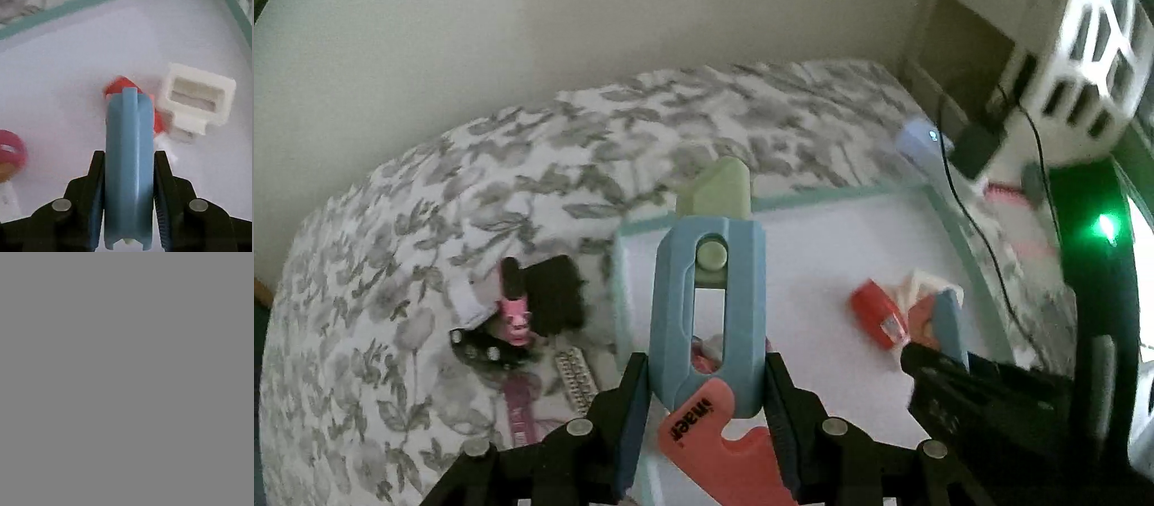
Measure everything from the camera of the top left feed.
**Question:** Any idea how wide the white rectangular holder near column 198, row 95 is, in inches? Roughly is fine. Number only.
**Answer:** 2

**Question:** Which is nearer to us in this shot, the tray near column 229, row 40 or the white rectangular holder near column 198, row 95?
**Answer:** white rectangular holder

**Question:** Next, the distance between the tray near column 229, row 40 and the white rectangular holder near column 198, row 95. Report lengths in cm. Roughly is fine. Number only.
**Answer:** 7

